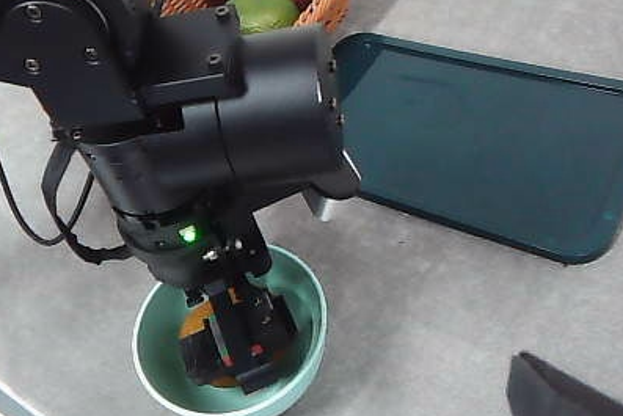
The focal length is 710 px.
Query: In which lateral direction, left or right, does the black tray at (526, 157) sit relative to the gripper?
Result: right
Query: Given the gripper's current pointing direction, how far ahead of the fingertips is the black tray? No need to be exact.
Result: 15 inches
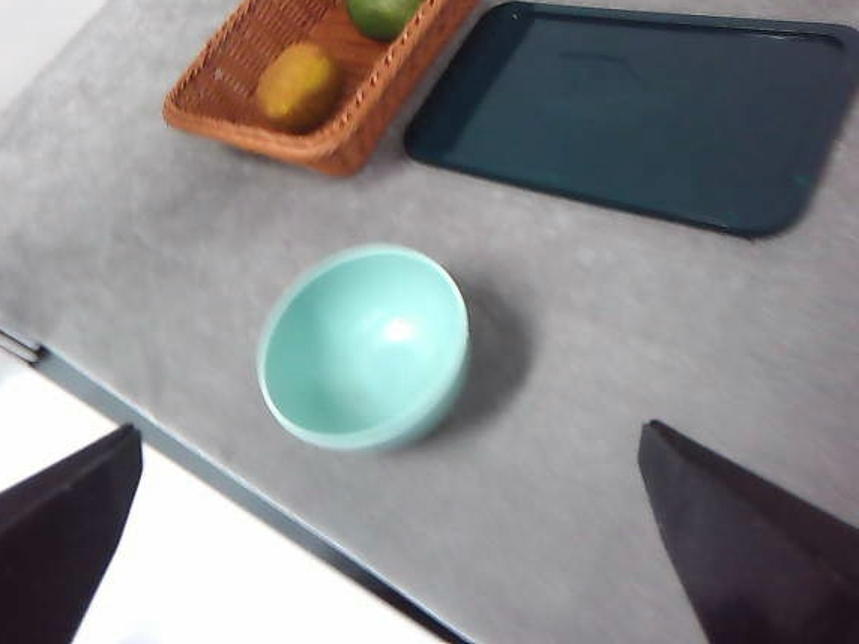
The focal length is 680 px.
Query: In which lateral direction, left or right, does the dark tray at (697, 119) sit relative to the gripper?
Result: right
Query: Given the gripper's current pointing direction, how far ahead of the fingertips is the dark tray? No need to be exact.
Result: 13 inches
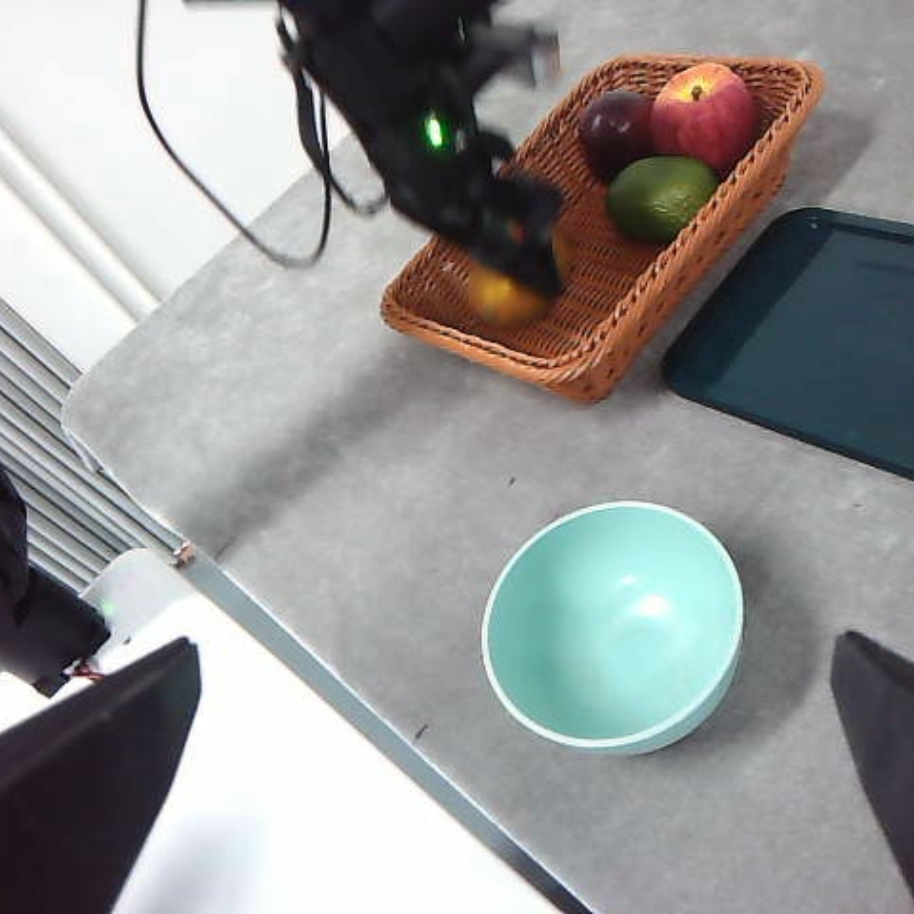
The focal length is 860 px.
Query: In which lateral direction, left or right, does the bowl at (612, 617) sit relative to the gripper?
Result: right
Query: Given the gripper's current pointing direction, how far ahead of the fingertips is the bowl at (612, 617)? No need to be exact.
Result: 11 inches
